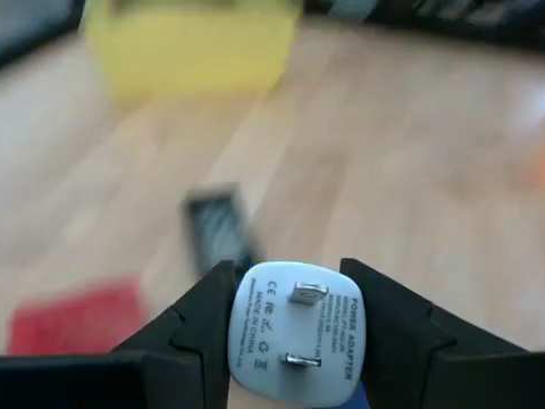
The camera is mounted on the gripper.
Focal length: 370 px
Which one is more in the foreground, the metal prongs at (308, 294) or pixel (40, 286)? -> The metal prongs at (308, 294).
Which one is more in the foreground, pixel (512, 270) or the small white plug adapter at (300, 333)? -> The small white plug adapter at (300, 333).
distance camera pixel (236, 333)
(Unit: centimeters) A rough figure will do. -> 8 cm.
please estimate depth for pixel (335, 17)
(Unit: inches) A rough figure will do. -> 21 in.
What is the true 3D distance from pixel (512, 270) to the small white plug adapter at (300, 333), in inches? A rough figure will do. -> 8 in.
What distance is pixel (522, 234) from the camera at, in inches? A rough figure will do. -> 10 in.
